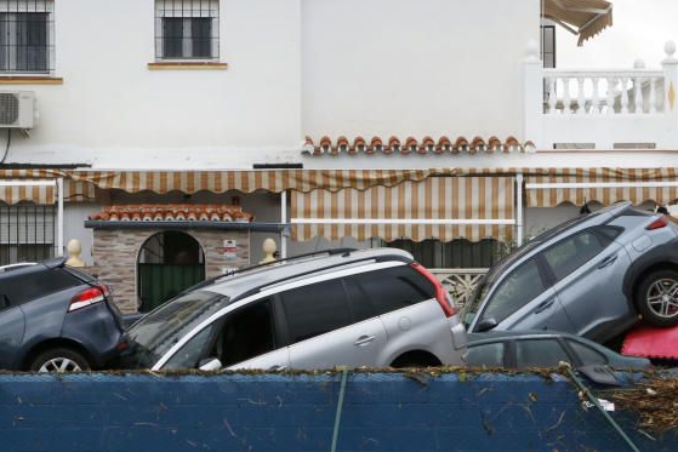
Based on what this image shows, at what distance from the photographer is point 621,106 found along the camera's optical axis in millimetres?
26851

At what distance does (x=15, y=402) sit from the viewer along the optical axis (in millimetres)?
12426

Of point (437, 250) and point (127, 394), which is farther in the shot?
point (437, 250)

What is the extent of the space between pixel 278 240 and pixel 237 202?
5.10 ft

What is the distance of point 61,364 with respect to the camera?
15.6 metres

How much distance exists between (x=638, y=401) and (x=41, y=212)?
16.3 meters

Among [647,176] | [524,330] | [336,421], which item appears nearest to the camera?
[336,421]

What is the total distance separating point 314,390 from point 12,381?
100 inches

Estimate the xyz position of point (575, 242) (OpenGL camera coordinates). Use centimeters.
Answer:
(263, -19, -1643)

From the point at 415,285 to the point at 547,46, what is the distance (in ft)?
57.9

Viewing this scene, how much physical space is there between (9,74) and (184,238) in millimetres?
5482

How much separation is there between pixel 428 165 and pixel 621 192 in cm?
377

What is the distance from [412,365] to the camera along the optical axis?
13.9m

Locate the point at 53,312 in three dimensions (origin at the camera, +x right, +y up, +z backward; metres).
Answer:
(-3.01, -0.91, -15.63)

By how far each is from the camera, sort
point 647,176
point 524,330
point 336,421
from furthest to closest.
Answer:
point 647,176 → point 524,330 → point 336,421

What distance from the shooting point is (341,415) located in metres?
12.3

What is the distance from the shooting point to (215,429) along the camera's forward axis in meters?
12.4

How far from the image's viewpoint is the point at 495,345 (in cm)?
1501

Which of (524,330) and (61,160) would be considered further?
(61,160)

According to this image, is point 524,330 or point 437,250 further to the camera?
point 437,250

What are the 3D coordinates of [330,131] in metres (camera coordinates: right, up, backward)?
(-0.16, 1.74, -27.25)

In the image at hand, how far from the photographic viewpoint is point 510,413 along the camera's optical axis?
487 inches

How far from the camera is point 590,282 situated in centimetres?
1616
